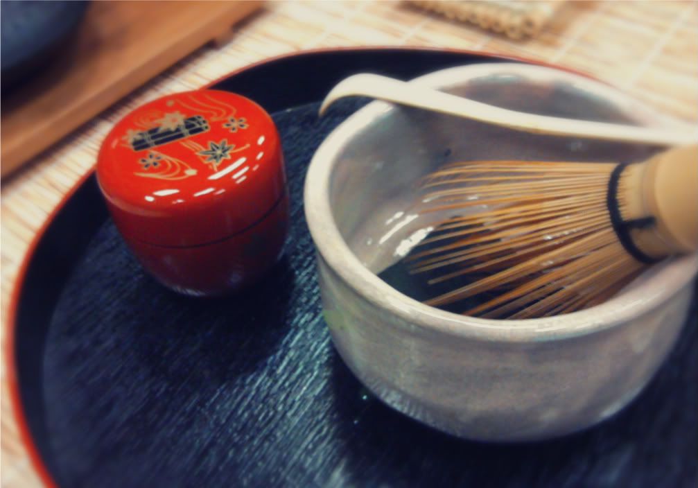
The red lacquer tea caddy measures 6 centimetres across.
